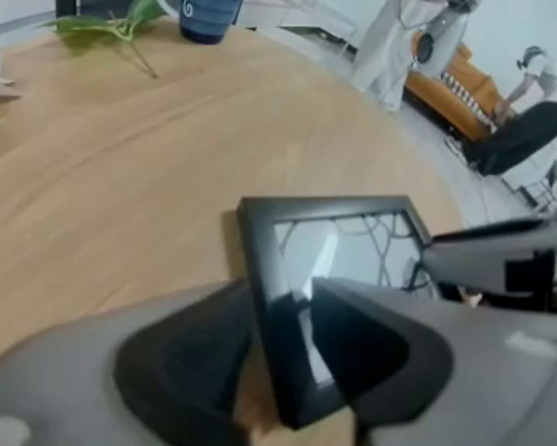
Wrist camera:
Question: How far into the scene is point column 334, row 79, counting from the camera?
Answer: Around 30cm

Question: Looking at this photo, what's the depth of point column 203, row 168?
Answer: Around 14cm

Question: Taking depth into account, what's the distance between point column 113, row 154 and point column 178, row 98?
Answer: Around 7cm

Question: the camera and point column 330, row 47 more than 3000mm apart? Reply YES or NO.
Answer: NO

